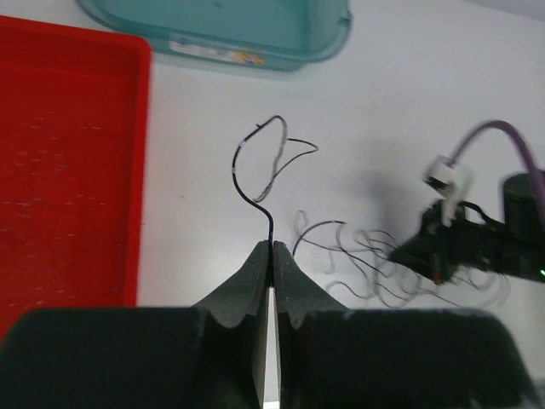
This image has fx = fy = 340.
From where the picture was taken, the surface at column 78, row 66 is about 426 millimeters away.
The estimated distance from the surface at column 78, row 66 to the surface at column 235, row 62 is 206 millimeters.
Between the surface at column 475, row 99 and the surface at column 400, row 37, the distance is 182 millimeters.
